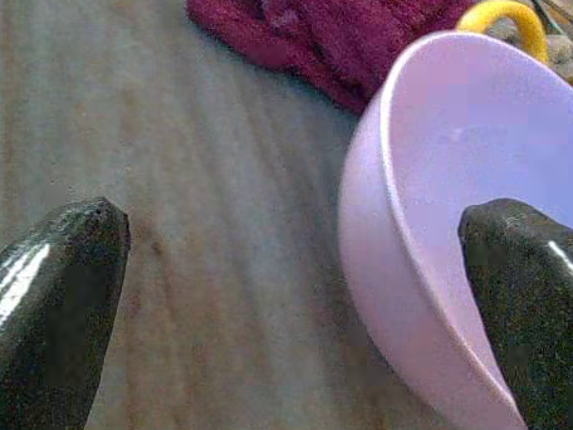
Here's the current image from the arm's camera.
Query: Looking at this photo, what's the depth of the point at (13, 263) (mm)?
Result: Approximately 70 mm
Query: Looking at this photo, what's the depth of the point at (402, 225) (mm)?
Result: Approximately 114 mm
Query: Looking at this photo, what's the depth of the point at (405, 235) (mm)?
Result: Approximately 113 mm
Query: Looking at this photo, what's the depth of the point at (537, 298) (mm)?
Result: Approximately 74 mm
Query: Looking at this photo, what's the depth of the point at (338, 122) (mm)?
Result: Approximately 201 mm
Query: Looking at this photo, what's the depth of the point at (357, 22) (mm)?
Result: Approximately 183 mm
